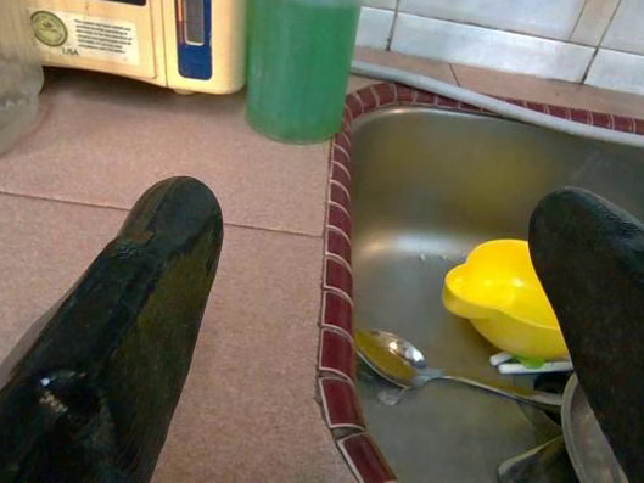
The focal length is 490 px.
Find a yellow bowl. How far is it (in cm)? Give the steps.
Location: (496, 291)
Endpoints: (475, 249), (517, 355)
Apparent size = √((517 − 475)² + (355 − 249)²) = 114 px
Actual size ≈ 8.9 cm
Distance from the camera = focal length × actual size / apparent size = 490 × 8.9 / 114 = 38.3 cm
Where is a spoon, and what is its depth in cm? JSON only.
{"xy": [385, 352], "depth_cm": 34.8}
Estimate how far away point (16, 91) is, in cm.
24.3
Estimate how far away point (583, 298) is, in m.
0.082
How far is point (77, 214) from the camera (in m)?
0.215
